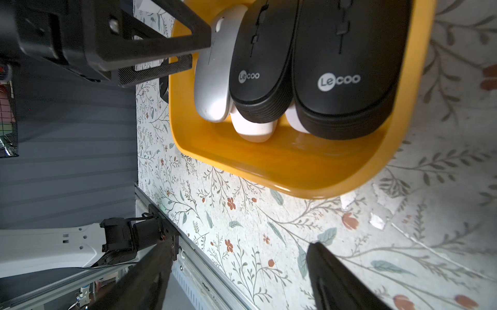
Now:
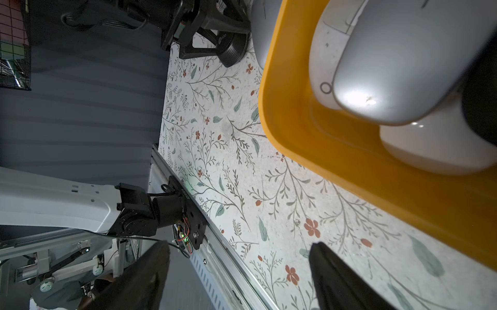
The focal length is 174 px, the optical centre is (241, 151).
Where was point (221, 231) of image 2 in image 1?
[188, 235]
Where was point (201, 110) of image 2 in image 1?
[161, 141]
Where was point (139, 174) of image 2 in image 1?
[127, 212]
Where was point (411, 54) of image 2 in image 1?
[210, 85]
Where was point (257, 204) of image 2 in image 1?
[203, 201]
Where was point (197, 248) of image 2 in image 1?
[175, 259]
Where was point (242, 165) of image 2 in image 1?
[191, 175]
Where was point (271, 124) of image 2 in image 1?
[178, 137]
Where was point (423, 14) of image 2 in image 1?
[209, 66]
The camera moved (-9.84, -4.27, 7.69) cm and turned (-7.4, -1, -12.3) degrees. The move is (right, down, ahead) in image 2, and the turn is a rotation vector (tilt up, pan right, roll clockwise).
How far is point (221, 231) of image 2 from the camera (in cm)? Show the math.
Same point in image 1: (188, 235)
Lens distortion: small, but non-square pixels can throw off triangulation
Depth by eye: about 31.0 cm
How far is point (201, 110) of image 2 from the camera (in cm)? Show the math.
Same point in image 1: (161, 141)
Lens distortion: small
With the camera's turn undone = (161, 141) rotated by (7.4, 1, 12.3) degrees = (169, 102)
Shift in x = 169 - 201 = -32 px
Pixels from centre = 169 - 241 = -72 px
Depth = (focal length * move right - pixels from centre * move ahead) / shift = (174 * (-9.84) - (-72) * 7.69) / (-32) = (-1712.16 - (-553.68)) / (-32) = -1158.48 / (-32) = 36.2 cm
